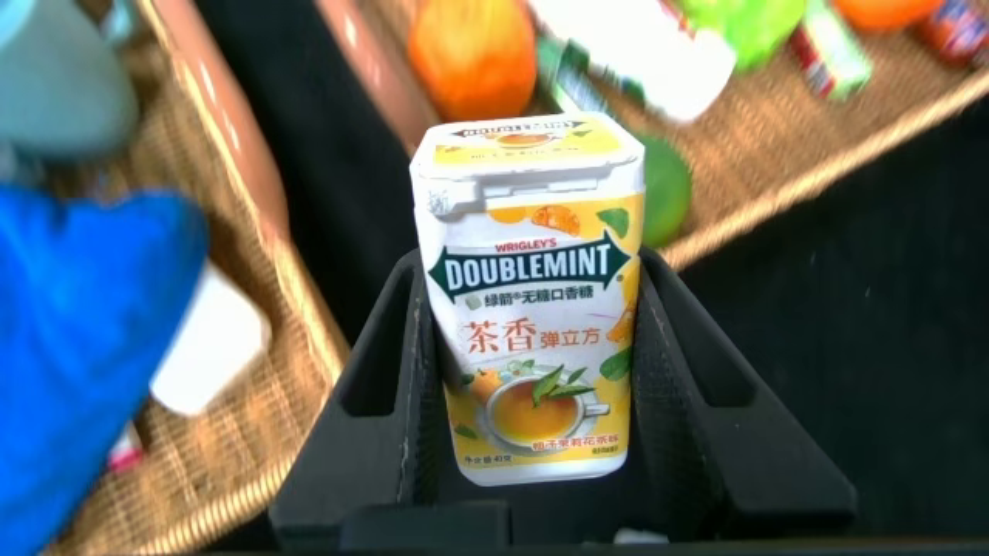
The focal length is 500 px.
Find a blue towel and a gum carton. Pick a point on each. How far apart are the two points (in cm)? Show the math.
Blue towel: at (85, 340), depth ≈ 20.7 cm
Gum carton: at (530, 294), depth ≈ 9.6 cm
Difference across the image ≈ 17.8 cm
Depth difference = 20.7 − 9.6 = 11.1 cm
Distance = √(difference across the image² + depth difference²) = √(17.8² + 11.1²) = 21.0 cm
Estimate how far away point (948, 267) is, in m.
0.317
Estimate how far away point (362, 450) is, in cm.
7.2
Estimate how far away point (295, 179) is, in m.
0.297
